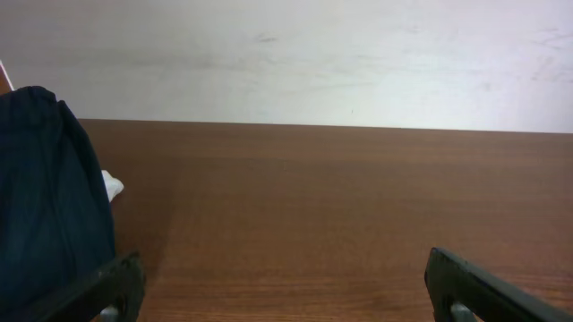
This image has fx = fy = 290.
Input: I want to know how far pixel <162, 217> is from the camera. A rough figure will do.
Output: That's 36 centimeters.
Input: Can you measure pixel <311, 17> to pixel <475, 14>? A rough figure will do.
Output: That's roughly 30 centimeters.
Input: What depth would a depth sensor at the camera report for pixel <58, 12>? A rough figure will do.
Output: Estimated at 52 centimeters.
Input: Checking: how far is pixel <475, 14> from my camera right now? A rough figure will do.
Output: Somewhere near 53 centimeters.
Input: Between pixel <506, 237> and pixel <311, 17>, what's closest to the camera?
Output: Pixel <506, 237> sits closer.
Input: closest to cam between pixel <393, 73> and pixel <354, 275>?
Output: Closer: pixel <354, 275>
